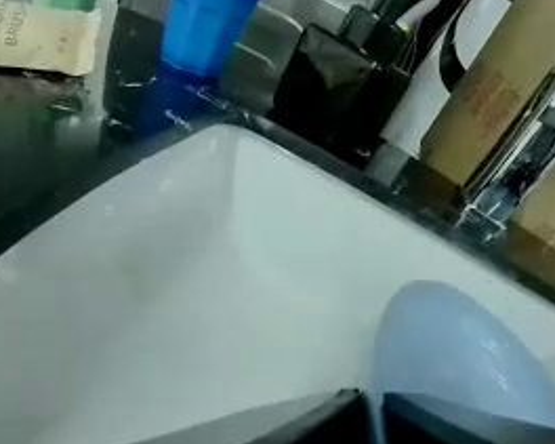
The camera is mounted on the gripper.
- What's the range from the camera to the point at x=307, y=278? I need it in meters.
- 0.264 m
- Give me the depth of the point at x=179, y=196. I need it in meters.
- 0.197 m
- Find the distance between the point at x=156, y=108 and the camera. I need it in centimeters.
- 17.2 cm
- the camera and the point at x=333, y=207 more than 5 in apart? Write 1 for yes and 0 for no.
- 1
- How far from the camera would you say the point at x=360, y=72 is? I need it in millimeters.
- 185 mm
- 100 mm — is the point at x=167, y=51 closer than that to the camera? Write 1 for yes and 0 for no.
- 0
